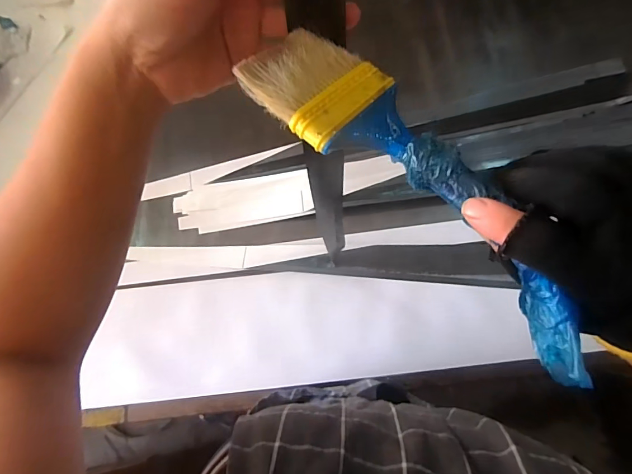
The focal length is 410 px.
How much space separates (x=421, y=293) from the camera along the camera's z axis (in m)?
0.572

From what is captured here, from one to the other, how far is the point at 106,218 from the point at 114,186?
21 millimetres

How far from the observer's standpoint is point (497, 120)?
68.4 centimetres

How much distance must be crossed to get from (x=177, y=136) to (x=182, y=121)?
0.027m

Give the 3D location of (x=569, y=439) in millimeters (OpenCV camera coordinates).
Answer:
(688, 550, 1106)

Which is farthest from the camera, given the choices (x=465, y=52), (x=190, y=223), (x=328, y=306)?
(x=465, y=52)

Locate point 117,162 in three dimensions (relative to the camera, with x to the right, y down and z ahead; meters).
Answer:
(-0.122, -0.046, 0.254)

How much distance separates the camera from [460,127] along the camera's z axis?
68.5 centimetres

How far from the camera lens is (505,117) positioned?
2.243ft

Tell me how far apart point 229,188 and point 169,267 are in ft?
0.518

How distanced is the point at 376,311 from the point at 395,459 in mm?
344

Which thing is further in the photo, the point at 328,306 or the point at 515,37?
the point at 515,37

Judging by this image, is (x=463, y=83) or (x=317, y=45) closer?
(x=317, y=45)

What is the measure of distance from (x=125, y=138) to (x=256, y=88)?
87mm

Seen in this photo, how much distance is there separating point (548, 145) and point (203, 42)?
55.2 centimetres

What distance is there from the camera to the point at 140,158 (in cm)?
26.8

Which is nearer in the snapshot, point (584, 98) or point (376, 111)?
point (376, 111)

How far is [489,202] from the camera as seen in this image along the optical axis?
0.685ft

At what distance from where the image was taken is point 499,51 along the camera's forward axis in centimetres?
73.8

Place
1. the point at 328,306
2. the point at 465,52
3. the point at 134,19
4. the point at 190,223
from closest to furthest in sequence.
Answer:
the point at 134,19 → the point at 328,306 → the point at 190,223 → the point at 465,52

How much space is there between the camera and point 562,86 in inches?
26.97

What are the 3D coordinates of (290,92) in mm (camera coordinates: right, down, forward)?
(-14, -81, 232)

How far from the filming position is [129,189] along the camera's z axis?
0.268 meters
